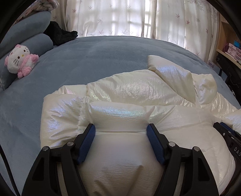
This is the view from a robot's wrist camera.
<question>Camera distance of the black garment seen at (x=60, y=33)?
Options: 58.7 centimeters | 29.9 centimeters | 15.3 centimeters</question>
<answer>58.7 centimeters</answer>
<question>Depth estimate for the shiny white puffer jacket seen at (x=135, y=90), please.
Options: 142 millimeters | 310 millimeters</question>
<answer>142 millimeters</answer>
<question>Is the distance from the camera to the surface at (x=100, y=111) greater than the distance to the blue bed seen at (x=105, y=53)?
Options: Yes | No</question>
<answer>No</answer>
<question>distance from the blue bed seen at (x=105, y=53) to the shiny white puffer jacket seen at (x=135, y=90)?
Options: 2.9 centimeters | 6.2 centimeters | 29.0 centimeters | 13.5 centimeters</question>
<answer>29.0 centimeters</answer>
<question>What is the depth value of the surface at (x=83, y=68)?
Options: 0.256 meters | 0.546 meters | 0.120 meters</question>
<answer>0.256 meters</answer>
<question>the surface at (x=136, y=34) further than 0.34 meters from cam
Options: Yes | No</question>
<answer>Yes</answer>
